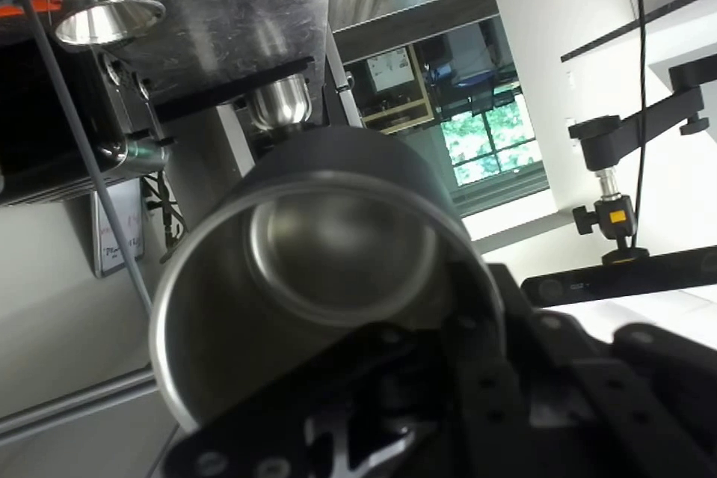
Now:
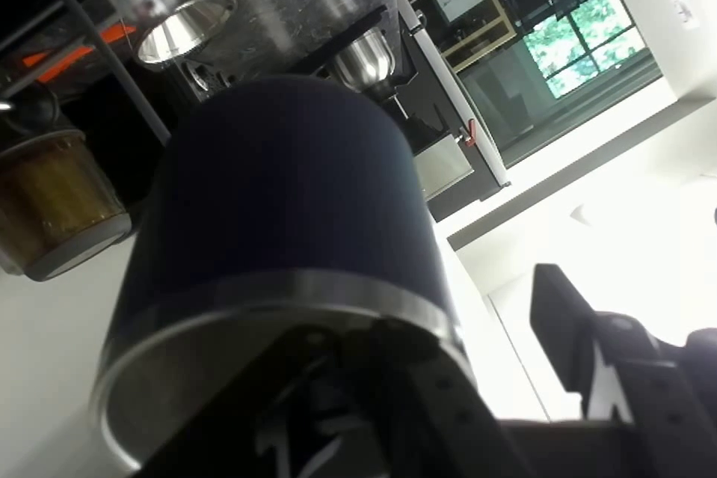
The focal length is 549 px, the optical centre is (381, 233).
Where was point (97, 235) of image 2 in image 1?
out of view
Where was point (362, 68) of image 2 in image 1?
[279, 107]
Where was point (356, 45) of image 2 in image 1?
[278, 85]
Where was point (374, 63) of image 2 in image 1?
[292, 106]
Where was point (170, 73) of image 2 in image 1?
[83, 58]
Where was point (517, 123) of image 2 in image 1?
hidden
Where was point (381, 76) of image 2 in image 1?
[296, 119]
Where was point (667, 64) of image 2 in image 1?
[554, 179]
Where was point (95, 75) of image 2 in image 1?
[3, 40]
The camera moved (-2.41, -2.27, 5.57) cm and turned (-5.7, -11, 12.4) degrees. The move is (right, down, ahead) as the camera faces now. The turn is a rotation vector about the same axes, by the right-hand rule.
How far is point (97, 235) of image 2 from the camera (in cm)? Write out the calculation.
Match in image 1: out of view, so can't triangulate
Estimated depth ≈ 47.8 cm
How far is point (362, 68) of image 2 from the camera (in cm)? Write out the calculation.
Match in image 1: (279, 107)
Lens distortion: small
With the camera's turn undone = (279, 107) rotated by (5.7, 11, -12.4) degrees = (353, 66)
Shift in x = 353 - 362 = -9 px, too small to triangulate
Estimated depth ≈ 138.6 cm
